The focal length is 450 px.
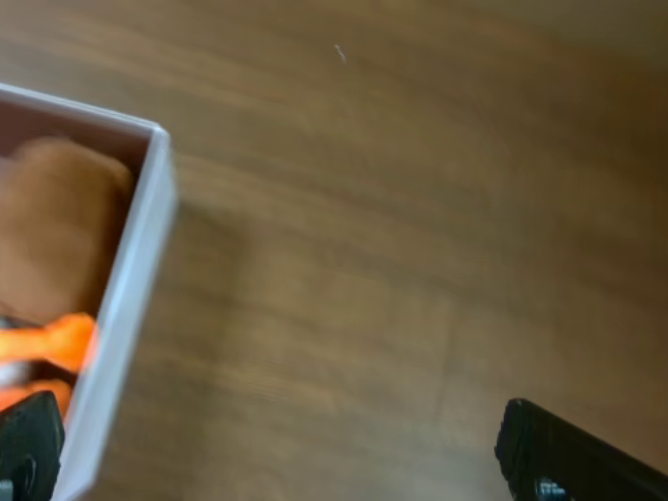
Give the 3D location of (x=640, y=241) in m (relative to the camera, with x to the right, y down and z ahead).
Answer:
(0.263, -0.008, 0.416)

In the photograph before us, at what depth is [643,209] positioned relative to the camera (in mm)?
428

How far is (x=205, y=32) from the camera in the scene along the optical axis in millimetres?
365

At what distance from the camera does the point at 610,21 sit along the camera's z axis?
1.452 ft

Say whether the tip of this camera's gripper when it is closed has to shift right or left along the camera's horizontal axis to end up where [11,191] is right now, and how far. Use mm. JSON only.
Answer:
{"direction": "left", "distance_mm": 150}

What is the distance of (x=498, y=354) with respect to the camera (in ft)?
1.137

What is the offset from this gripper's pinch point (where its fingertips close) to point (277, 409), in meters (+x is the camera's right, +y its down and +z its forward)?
(-0.027, 0.069, 0.197)

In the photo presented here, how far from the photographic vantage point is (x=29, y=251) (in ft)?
0.671

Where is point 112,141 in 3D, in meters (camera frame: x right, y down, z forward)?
(-0.127, -0.063, 0.246)

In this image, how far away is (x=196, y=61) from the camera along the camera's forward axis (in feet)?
1.164

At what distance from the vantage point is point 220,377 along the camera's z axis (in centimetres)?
28.8

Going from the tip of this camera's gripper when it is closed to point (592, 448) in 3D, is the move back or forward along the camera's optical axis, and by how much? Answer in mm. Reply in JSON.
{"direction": "back", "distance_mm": 20}

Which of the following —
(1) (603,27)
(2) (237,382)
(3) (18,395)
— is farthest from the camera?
(1) (603,27)

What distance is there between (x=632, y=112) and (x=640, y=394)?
26.8cm

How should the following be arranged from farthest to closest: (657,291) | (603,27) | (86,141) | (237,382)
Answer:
(603,27), (657,291), (237,382), (86,141)

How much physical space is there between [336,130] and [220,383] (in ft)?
0.705

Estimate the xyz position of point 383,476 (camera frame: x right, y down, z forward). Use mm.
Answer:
(31, 147, 297)

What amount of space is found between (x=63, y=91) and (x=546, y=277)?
402mm

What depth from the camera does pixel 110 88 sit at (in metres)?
0.328

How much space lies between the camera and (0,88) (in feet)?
0.709

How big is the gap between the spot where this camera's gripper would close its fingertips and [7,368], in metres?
0.201

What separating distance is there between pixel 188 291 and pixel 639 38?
47.7 cm

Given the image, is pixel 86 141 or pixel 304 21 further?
pixel 304 21

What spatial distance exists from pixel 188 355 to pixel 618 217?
0.378m

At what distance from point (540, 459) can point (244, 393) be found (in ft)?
0.761

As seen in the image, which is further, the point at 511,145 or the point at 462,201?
the point at 511,145
